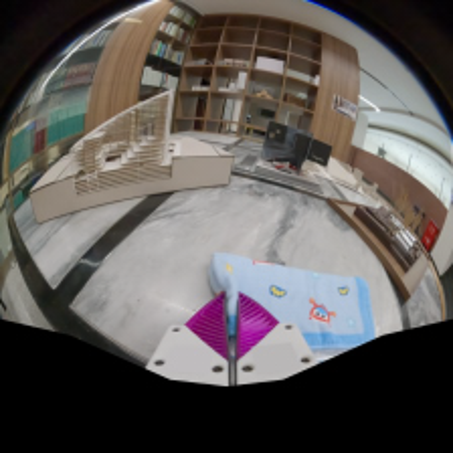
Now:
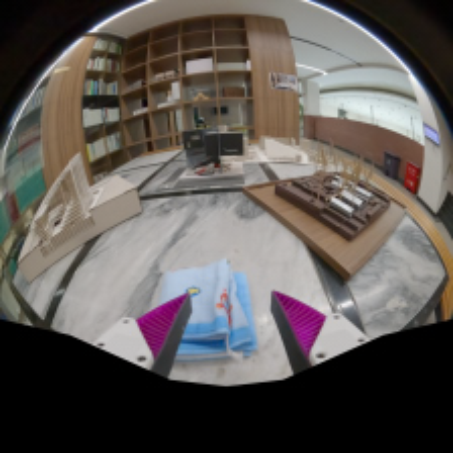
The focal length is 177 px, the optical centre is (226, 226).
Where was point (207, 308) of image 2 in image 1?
[357, 306]
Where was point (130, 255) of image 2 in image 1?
[231, 230]
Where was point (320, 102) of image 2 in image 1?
[365, 135]
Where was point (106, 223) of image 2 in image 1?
[185, 181]
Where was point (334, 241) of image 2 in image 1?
[398, 269]
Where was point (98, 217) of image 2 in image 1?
[178, 170]
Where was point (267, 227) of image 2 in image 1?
[358, 243]
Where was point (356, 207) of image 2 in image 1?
[410, 247]
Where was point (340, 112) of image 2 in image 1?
[380, 150]
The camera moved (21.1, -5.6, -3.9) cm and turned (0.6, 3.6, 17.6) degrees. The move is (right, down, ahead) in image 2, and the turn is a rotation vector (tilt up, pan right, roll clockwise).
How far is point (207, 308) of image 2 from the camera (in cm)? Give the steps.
In image 1: (357, 306)
Lens distortion: too large to triangulate
Depth ≈ 21.4 cm
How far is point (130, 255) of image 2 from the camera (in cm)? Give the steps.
In image 1: (231, 230)
Lens distortion: too large to triangulate
Depth ≈ 35.7 cm
